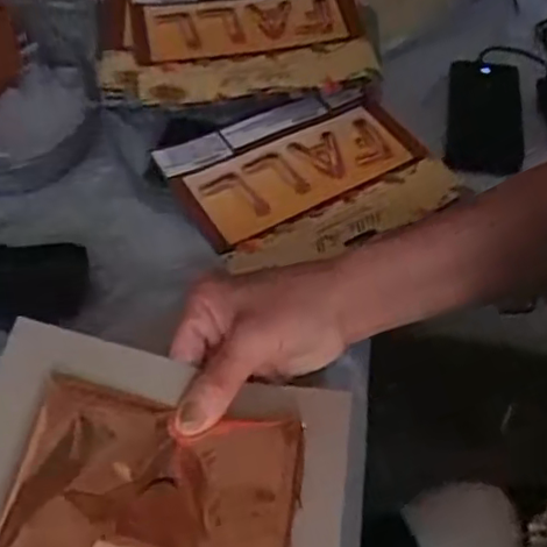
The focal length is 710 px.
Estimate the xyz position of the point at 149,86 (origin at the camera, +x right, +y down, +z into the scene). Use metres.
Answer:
(-0.098, -0.149, 0.570)

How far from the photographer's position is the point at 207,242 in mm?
508

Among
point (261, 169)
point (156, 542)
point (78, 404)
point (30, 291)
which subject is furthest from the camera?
point (261, 169)

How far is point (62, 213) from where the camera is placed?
0.535 m

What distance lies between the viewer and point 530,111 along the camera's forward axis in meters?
0.744

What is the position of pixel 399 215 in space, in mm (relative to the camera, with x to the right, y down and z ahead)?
(95, -43, 527)

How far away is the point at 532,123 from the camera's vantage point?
73.7 centimetres

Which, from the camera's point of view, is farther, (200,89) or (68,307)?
(200,89)

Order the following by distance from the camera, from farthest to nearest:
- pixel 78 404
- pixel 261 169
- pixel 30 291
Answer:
pixel 261 169
pixel 30 291
pixel 78 404

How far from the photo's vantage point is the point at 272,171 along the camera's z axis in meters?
0.549

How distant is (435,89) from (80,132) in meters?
0.471

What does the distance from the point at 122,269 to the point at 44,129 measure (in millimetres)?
141

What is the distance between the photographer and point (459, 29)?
896 millimetres

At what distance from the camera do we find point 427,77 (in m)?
0.856

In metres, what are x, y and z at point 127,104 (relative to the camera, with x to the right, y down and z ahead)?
(-0.116, -0.135, 0.570)

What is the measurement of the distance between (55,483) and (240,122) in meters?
0.327

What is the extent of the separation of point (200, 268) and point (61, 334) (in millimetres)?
131

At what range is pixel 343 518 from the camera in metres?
0.390

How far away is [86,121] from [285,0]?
0.218 metres

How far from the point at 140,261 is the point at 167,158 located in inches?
3.57

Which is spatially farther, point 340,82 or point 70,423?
point 340,82

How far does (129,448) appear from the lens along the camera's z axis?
14.61 inches
